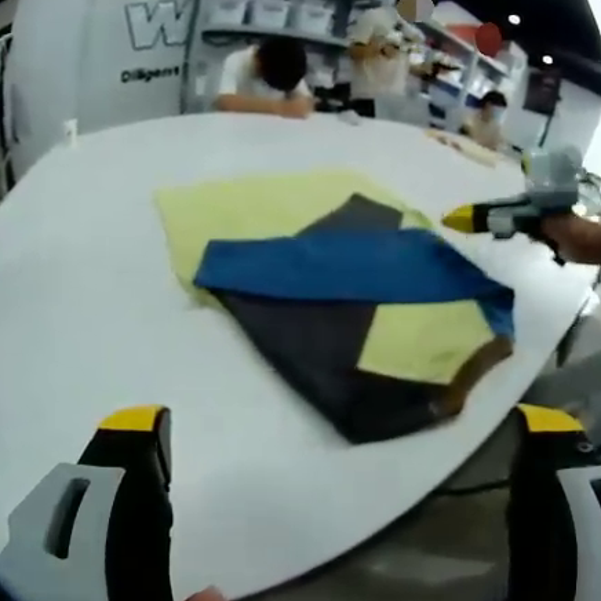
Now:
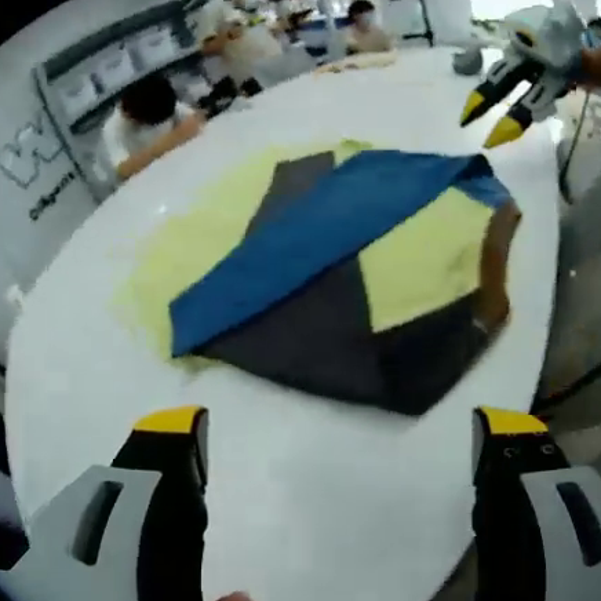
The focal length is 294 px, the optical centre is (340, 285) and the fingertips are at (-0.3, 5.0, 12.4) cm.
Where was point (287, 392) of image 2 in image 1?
[269, 368]
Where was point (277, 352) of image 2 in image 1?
[277, 335]
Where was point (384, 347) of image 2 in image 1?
[358, 382]
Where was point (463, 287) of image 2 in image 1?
[438, 377]
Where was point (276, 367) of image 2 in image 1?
[271, 345]
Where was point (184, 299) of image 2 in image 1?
[224, 246]
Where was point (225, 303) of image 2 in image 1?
[256, 273]
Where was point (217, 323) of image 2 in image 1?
[241, 282]
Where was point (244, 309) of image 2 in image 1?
[269, 287]
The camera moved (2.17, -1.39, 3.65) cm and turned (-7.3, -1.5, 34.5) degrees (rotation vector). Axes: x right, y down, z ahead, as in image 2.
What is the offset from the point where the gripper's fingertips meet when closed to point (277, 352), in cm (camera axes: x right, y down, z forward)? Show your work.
Same point in image 1: (277, 335)
Lens distortion: small
Corrected for the turn = (277, 335) rotated by (7.3, 1.5, -34.5) degrees = (313, 323)
Shift in x = 313 − 277 = 36 px
Pixels from centre = 313 − 340 = -27 px
Depth = (focal length × move right − pixels from centre × move ahead) / shift = (294 × 2.17 − (-27) × 3.65) / 36 = (637.98 − (-98.55)) / 36 = 736.53 / 36 = 20.5 cm
Right of the camera ≈ -4.5 cm
Down from the camera ≈ 4.8 cm
From the fingertips = (right, down, depth) − fingertips = (-4.5, 4.8, 20.5) − (-0.3, 5.0, 12.4) = (-4.2, -0.2, 8.1) cm
Between the fingers? no
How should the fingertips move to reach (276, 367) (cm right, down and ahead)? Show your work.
Same point in image 1: (271, 345)
Lens distortion: small
Corrected for the turn = (271, 345) rotated by (7.3, 1.5, -34.5) degrees = (314, 334)
Shift in x = 314 − 276 = 38 px
Pixels from centre = 314 − 340 = -26 px
Depth = (focal length × move right − pixels from centre × move ahead) / shift = (294 × 2.17 − (-26) × 3.65) / 38 = (637.98 − (-94.9)) / 38 = 732.88 / 38 = 19.3 cm
Right of the camera ≈ -4.4 cm
Down from the camera ≈ 5.6 cm
From the fingertips = (right, down, depth) − fingertips = (-4.4, 5.6, 19.3) − (-0.3, 5.0, 12.4) = (-4.1, 0.6, 6.9) cm
Between the fingers? no
